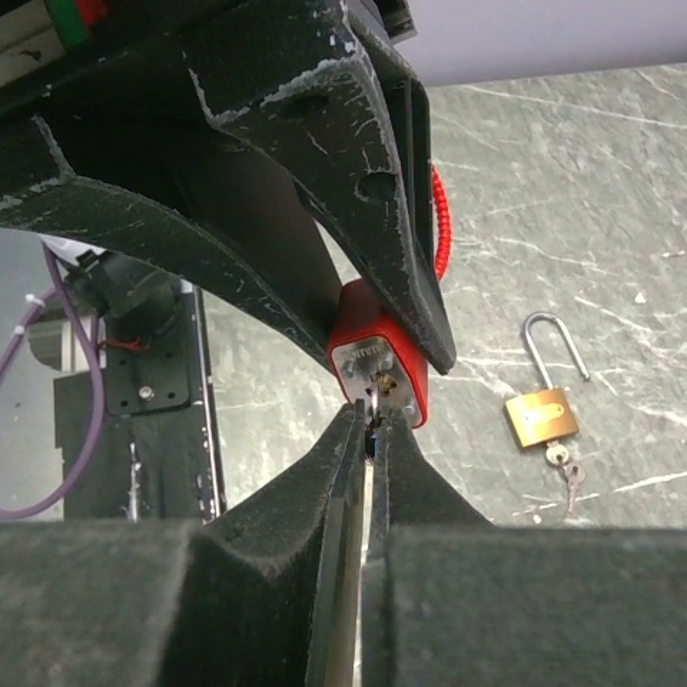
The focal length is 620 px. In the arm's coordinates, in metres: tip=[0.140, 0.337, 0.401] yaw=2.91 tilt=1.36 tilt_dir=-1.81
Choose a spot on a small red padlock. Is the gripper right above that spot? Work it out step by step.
Small red padlock: pixel (378, 364)
Spot straight below the gripper: (360, 593)
Gap right in the image: about 0.002 m
Gap up in the image: about 0.014 m
Image right, in the arm's axes = (cos(yaw), sin(yaw)) = (cos(2.91), sin(2.91)) = (-0.973, 0.230)
Image up, in the arm's axes = (-sin(yaw), cos(yaw)) = (-0.230, -0.973)
Move = gap right * image right + gap up * image up = 0.002 * (-0.973, 0.230) + 0.014 * (-0.230, -0.973) = (-0.005, -0.013) m
New position = tip + move = (0.140, 0.337) + (-0.005, -0.013) = (0.135, 0.324) m
Length of the move = sqrt((-0.005)^2 + (-0.013)^2) = 0.014 m
Lined up (within 0.02 m)? 0.014 < 0.02, so yes
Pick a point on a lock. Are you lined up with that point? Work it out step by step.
Lock: pixel (543, 421)
Spot straight below the gripper: (360, 593)
Gap right in the image: about 0.159 m
Gap up in the image: about 0.144 m
Image right, in the arm's axes = (cos(yaw), sin(yaw)) = (cos(2.91), sin(2.91)) = (-0.973, 0.230)
Image up, in the arm's axes = (-sin(yaw), cos(yaw)) = (-0.230, -0.973)
Move = gap right * image right + gap up * image up = 0.159 * (-0.973, 0.230) + 0.144 * (-0.230, -0.973) = (-0.188, -0.104) m
New position = tip + move = (0.140, 0.337) + (-0.188, -0.104) = (-0.048, 0.233) m
Length of the move = sqrt((-0.188)^2 + (-0.104)^2) = 0.215 m
Lined up (within 0.02 m)? 0.215 >= 0.02, so no
